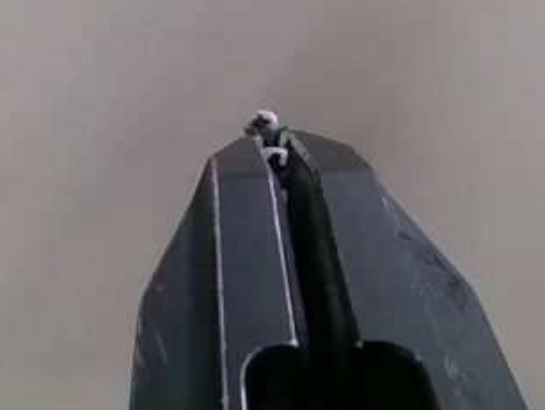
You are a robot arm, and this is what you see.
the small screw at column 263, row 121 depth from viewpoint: 13 cm
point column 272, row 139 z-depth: 12 cm
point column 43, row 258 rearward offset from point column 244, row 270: 7 cm
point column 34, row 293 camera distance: 13 cm
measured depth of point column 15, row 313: 13 cm
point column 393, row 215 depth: 8 cm
